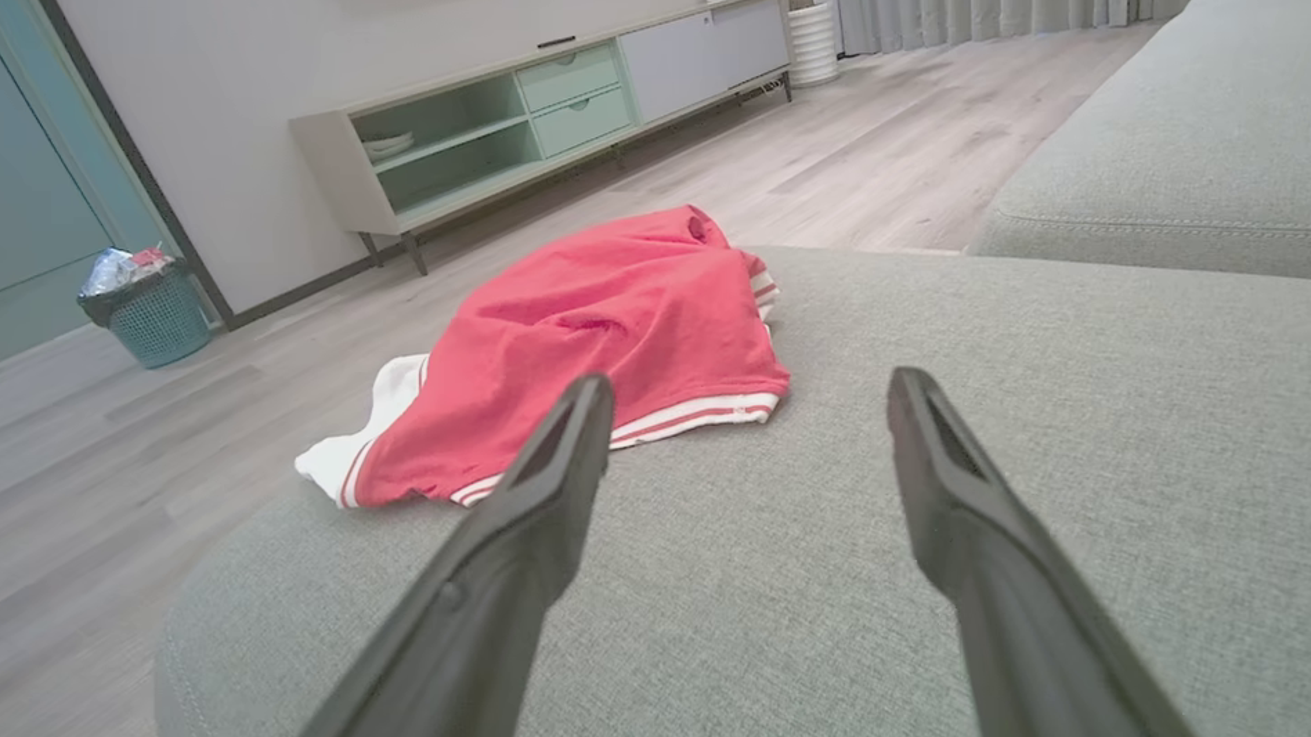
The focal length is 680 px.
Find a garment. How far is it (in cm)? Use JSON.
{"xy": [632, 302], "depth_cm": 37.0}
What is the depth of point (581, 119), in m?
2.367
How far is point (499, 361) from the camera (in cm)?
38.3
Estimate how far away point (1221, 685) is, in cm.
17.5
